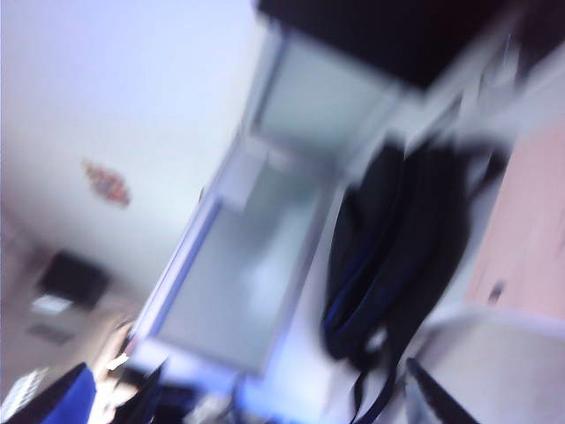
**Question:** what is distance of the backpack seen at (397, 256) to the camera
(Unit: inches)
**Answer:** 20.5 in, roughly.

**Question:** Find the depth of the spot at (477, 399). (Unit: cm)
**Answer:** Depth: 46.4 cm.

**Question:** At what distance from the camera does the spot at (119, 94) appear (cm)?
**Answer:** Depth: 126.1 cm.

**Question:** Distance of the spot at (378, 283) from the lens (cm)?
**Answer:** It's roughly 54.7 cm from the lens.

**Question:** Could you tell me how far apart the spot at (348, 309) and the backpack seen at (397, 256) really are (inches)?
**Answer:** 5.7 in or so.

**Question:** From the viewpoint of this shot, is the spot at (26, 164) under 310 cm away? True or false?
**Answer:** True.

